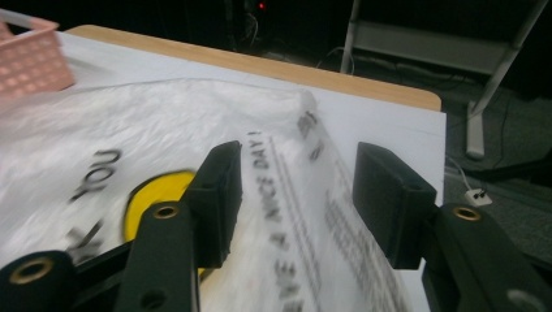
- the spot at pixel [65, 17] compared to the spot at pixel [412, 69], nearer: The spot at pixel [65, 17]
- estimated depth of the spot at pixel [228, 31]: 1.66 m
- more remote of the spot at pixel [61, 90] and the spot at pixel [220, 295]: The spot at pixel [61, 90]
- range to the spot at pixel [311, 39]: 1.75 m
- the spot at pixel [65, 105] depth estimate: 0.37 m
